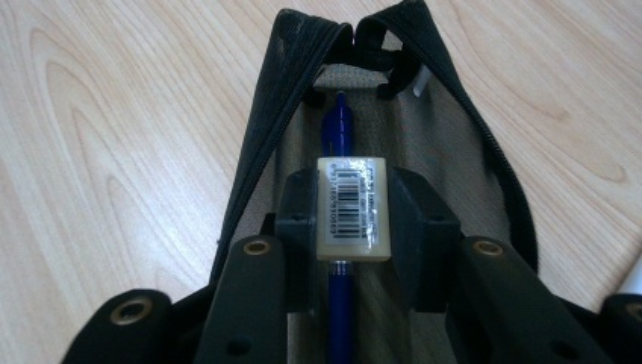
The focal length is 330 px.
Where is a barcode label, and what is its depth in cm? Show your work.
Pixel: (350, 210)
Edges: (326, 201), (373, 201)
Apparent size = 373 - 326 = 47 px
Physical size: about 1.5 cm
Depth = focal length * physical size / apparent size = 330 * 1.5 / 47 = 10.5 cm
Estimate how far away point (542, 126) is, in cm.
17.8
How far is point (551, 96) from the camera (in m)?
0.182
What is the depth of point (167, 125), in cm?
18.6
